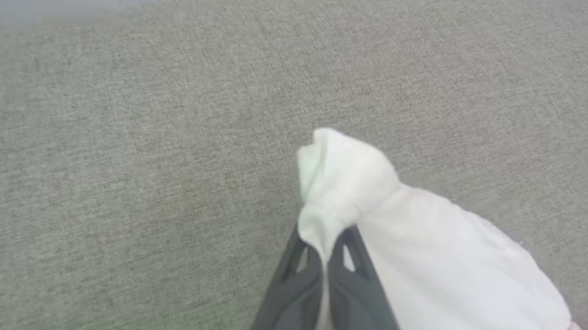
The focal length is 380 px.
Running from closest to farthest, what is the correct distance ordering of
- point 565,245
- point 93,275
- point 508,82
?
point 93,275 < point 565,245 < point 508,82

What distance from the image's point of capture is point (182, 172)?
17.4 cm

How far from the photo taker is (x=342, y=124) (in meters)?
0.194

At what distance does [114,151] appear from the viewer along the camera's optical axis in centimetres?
17.5

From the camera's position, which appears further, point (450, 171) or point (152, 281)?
point (450, 171)

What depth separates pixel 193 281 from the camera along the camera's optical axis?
154 millimetres

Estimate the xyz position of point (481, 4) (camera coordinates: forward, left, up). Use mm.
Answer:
(257, -128, 111)

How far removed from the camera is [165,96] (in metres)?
0.191

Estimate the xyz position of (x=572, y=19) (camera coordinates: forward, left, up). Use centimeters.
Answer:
(26.7, -20.6, 10.9)

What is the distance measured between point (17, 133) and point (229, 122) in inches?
3.44

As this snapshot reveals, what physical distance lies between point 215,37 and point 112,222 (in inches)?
4.26

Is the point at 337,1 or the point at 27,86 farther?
the point at 337,1

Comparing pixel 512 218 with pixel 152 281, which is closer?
pixel 152 281

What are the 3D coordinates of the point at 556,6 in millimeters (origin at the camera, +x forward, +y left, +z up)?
(271, -195, 119)

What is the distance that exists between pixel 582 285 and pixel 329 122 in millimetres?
154

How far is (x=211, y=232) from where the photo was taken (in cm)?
16.3

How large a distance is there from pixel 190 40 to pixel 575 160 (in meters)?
0.225

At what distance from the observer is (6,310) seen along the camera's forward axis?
0.143 m

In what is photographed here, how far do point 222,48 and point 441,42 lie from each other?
0.426 ft

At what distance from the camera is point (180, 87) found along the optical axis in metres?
0.194

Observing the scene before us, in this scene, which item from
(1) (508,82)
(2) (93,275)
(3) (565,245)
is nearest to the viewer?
(2) (93,275)

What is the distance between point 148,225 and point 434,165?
0.445 feet

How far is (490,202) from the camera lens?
18.6 cm
